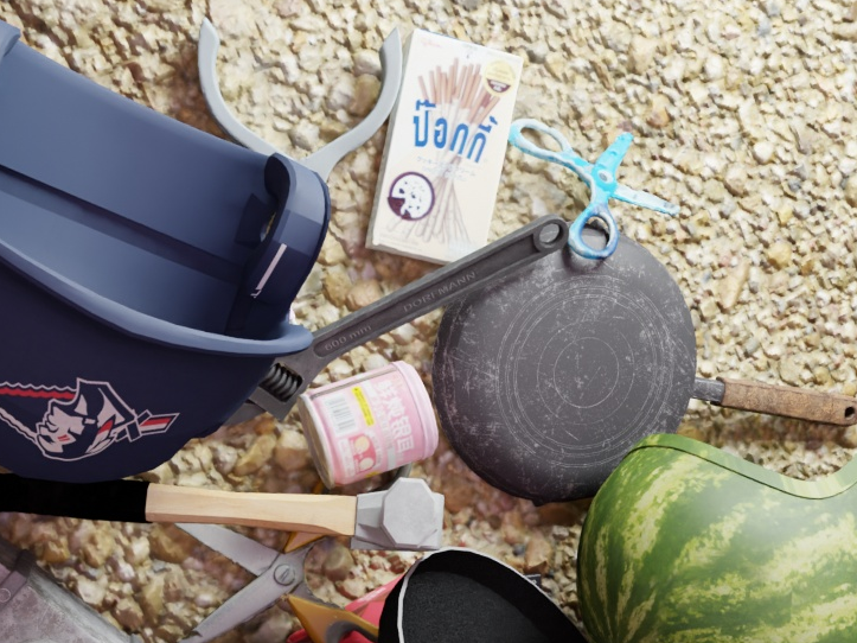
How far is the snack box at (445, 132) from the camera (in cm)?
75.0
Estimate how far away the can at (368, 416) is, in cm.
71.5
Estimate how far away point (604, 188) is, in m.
0.75
